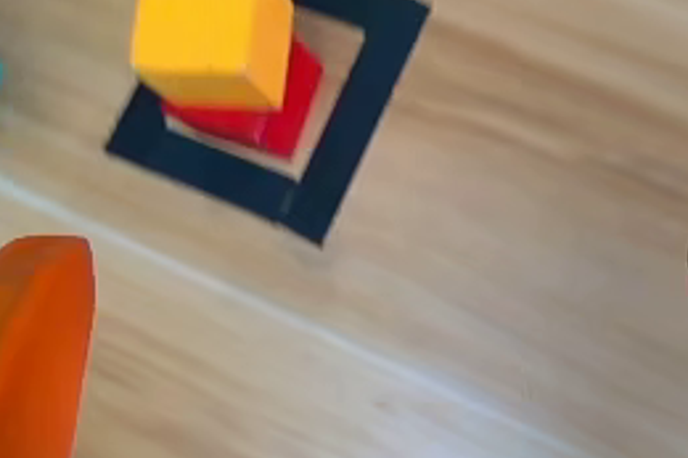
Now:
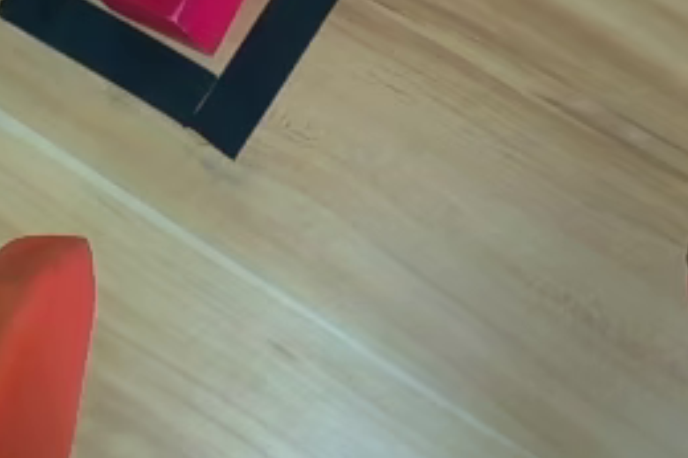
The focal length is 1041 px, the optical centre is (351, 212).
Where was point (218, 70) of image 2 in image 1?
[297, 175]
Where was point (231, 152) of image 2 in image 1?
[318, 242]
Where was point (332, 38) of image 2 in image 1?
[389, 132]
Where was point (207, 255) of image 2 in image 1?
[309, 332]
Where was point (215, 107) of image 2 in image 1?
[299, 206]
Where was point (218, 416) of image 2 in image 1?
out of view
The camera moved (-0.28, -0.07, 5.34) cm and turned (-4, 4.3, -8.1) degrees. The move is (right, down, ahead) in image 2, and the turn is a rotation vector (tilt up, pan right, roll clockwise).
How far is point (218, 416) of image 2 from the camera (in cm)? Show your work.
Same point in image 1: out of view, so can't triangulate
Estimated depth: about 32.8 cm
